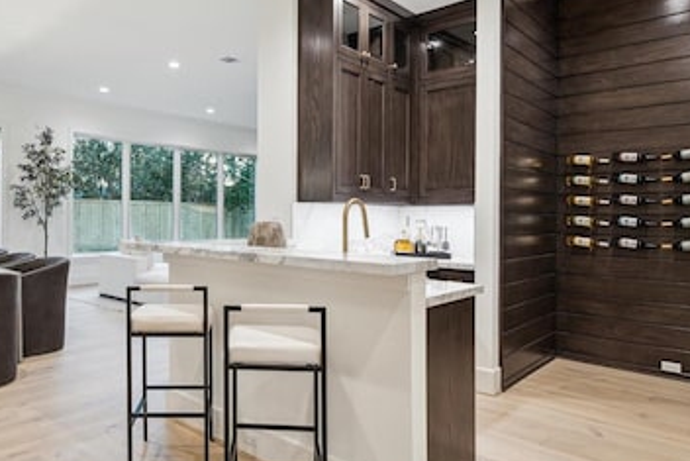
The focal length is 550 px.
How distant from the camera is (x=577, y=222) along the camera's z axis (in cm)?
469

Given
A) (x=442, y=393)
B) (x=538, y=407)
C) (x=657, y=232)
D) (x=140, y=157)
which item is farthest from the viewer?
(x=140, y=157)

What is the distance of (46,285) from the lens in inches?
163

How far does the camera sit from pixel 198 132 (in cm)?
953

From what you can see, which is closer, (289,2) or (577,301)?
(289,2)

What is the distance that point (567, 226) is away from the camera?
4.75 m

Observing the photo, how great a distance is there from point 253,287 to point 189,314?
37 cm

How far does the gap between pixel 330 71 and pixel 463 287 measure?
5.92 ft

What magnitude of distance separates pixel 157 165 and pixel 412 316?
784 centimetres

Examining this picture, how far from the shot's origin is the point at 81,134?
773 cm

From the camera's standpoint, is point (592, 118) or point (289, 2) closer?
point (289, 2)

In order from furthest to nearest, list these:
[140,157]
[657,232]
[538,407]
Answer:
1. [140,157]
2. [657,232]
3. [538,407]

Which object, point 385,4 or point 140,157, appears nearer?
point 385,4

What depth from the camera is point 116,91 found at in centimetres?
732

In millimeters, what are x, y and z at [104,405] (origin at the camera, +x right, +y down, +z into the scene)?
(-1466, 1065, 3146)

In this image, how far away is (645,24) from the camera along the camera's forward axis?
4.43 metres

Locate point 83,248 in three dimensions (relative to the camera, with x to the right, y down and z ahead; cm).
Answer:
(-406, 28, 789)

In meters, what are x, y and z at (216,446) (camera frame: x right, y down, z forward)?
(-0.66, 1.09, 2.72)

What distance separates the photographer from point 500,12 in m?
3.87

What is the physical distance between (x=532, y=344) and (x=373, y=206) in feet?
4.99

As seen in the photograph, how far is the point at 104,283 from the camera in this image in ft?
22.4

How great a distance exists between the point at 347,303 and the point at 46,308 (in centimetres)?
311

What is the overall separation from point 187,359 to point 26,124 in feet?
19.3
